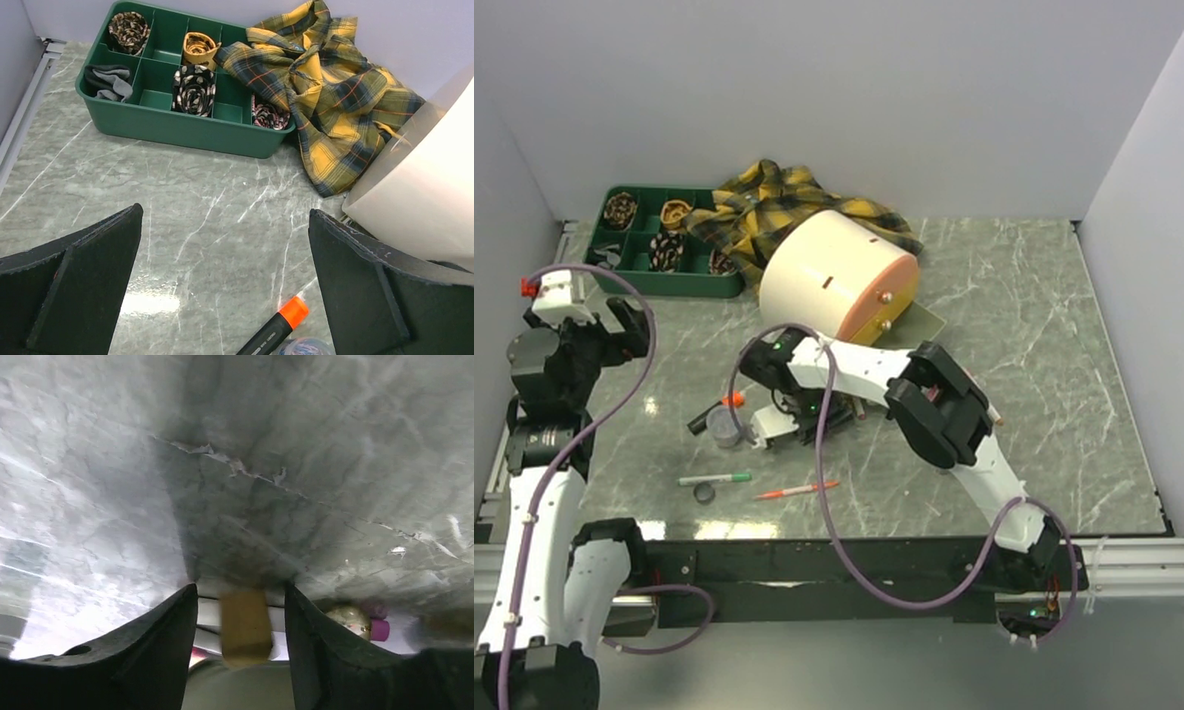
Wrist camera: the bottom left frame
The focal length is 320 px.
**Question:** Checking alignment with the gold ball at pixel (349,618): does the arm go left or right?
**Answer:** right

